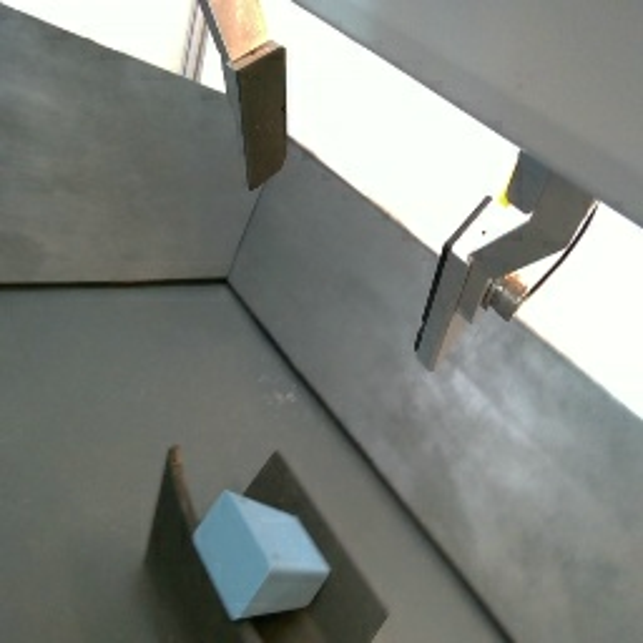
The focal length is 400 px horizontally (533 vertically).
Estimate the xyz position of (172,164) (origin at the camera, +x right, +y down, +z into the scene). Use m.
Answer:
(-0.179, -0.152, 0.495)

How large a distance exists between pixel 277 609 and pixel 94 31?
3.039ft

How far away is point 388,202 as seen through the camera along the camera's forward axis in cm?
63.6

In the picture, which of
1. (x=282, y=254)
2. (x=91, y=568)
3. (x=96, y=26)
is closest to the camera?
(x=91, y=568)

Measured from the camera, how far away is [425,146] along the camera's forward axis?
0.608 metres

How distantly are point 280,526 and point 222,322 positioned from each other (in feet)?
0.908

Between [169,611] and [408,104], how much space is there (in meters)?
0.603

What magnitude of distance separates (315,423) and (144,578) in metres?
0.213

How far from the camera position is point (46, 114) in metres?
0.395

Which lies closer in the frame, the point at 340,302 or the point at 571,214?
the point at 571,214

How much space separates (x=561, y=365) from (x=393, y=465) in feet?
0.629

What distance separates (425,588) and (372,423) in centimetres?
12.9

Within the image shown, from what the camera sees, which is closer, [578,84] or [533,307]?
[578,84]

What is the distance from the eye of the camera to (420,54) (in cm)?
8.3

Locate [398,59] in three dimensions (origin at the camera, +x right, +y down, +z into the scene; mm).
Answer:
(19, -45, 87)

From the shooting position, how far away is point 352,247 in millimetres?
518

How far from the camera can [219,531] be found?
197 millimetres

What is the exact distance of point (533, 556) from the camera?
34.1 centimetres

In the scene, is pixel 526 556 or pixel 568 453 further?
pixel 568 453

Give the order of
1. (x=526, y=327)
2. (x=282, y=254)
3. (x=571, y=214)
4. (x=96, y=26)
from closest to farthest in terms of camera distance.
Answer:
(x=571, y=214), (x=526, y=327), (x=282, y=254), (x=96, y=26)

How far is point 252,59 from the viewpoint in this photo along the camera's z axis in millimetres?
123

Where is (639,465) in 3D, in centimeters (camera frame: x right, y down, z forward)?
(29.4, 9.6, 35.2)

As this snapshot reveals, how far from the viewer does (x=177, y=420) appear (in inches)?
13.56
